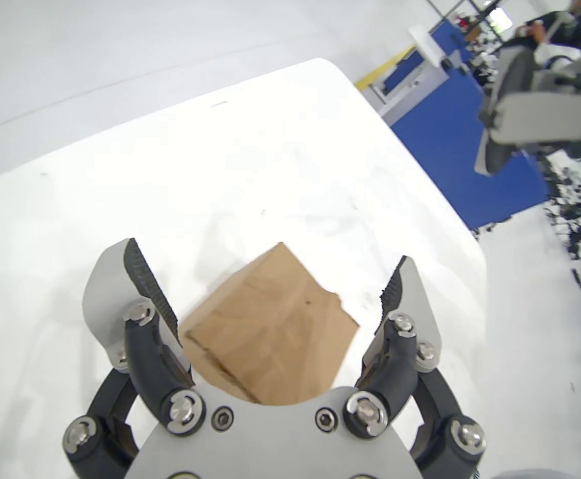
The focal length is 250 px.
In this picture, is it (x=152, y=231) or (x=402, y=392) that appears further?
(x=152, y=231)

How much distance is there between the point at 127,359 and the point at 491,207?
4.351 feet

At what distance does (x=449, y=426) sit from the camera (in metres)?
0.065

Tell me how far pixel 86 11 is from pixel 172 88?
533 millimetres

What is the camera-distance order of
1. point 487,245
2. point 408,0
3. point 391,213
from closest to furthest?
point 391,213 < point 487,245 < point 408,0

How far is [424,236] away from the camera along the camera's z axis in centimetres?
45.9

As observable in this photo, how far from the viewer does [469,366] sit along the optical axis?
1.273 feet

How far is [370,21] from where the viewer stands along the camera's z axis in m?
3.452

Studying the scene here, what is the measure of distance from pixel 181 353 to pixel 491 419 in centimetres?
240.7

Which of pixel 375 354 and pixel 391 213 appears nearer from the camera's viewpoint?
pixel 375 354

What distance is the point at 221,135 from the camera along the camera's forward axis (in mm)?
274

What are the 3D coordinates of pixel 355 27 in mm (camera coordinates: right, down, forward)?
(821, -2651, 3065)

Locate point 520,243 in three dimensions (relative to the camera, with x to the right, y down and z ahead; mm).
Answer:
(3334, 54, 3550)

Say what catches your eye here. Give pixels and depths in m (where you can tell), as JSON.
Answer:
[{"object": "blue panel", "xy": [466, 128], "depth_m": 0.903}, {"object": "carton", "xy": [272, 326]}]

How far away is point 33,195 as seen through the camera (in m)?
0.153

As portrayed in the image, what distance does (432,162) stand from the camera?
1.030m

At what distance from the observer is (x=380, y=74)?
9.213ft

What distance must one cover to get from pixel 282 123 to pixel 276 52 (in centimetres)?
189.4
